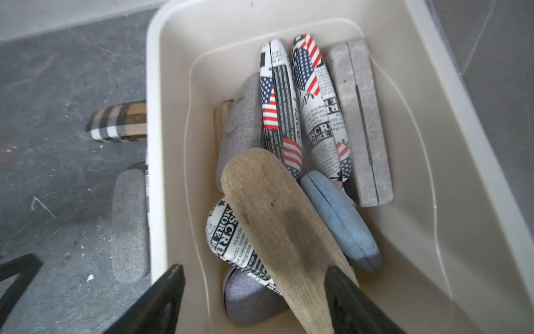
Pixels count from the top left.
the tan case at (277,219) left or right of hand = Right.
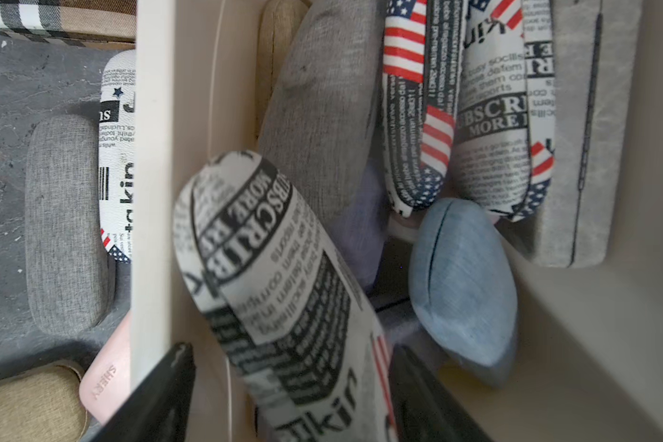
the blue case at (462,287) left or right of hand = Right.
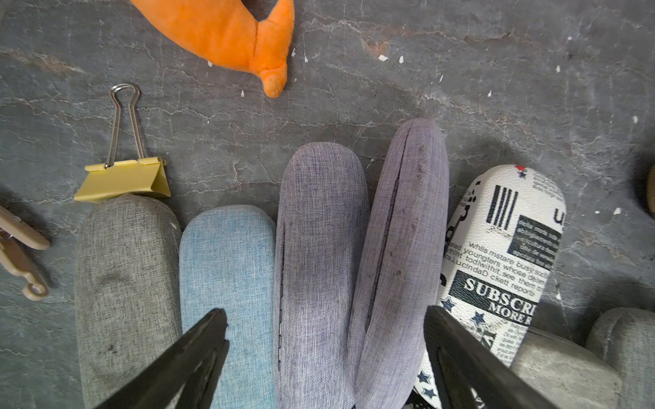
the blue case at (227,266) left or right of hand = Left.
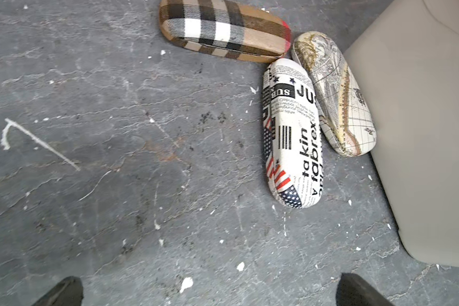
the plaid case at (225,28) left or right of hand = Right.
